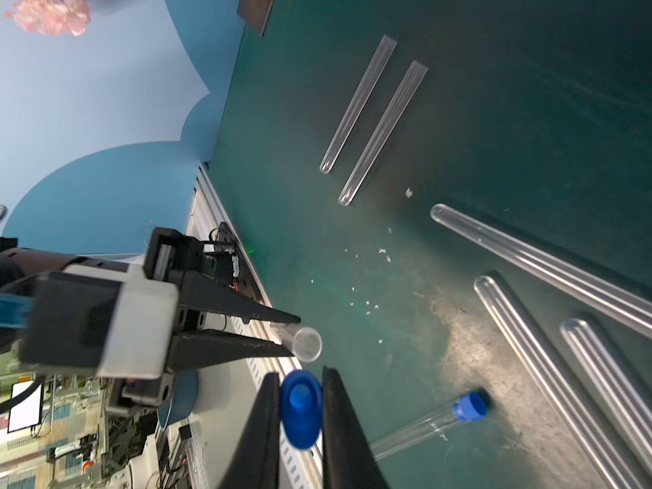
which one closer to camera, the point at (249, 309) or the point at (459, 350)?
the point at (249, 309)
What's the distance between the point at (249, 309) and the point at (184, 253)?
53 mm
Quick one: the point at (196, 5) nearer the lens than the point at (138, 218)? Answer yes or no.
yes
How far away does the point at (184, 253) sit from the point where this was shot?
186 mm
